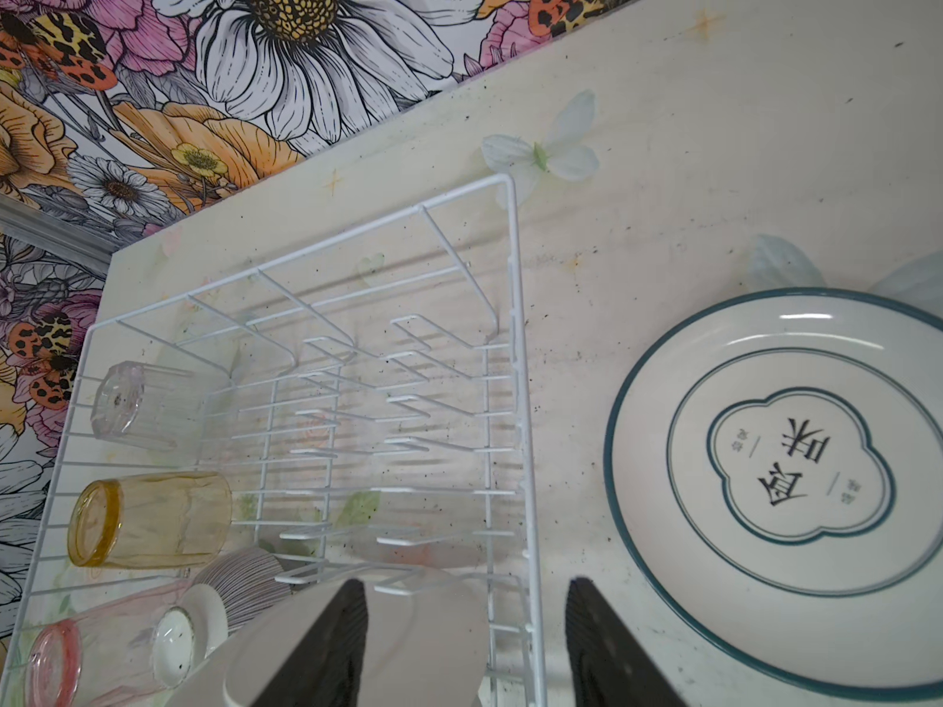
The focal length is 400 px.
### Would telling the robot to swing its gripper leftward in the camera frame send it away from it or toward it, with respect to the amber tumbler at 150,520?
toward it

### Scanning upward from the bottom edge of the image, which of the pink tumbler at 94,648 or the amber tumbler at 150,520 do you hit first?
the pink tumbler

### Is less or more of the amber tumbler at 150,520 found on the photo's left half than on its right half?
more

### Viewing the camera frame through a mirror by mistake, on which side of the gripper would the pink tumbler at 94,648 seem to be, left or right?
right

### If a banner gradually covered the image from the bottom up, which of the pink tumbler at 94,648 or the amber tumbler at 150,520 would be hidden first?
the pink tumbler

